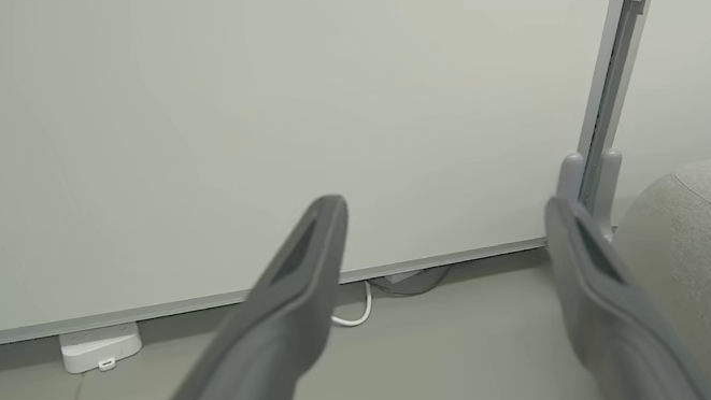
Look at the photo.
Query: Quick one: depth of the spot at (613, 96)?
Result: 76.9cm
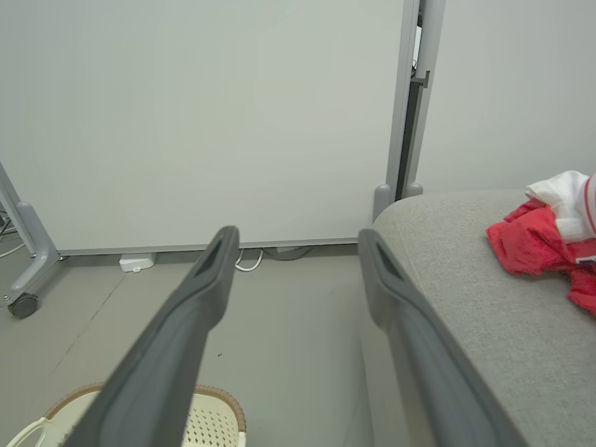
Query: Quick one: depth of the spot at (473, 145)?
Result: 69.4cm
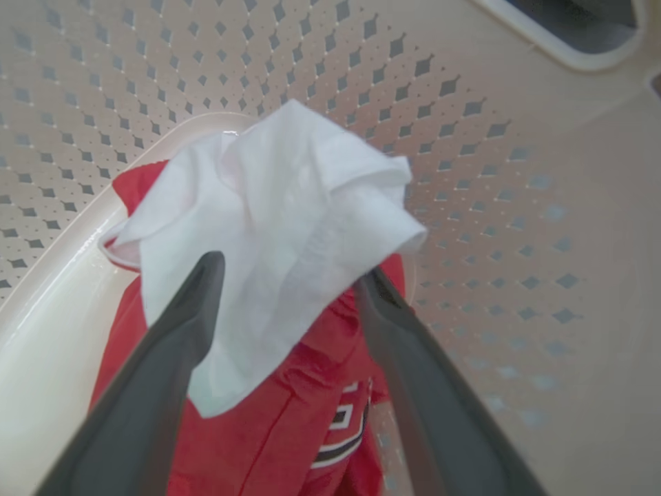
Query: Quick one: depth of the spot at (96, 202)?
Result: 17.5cm
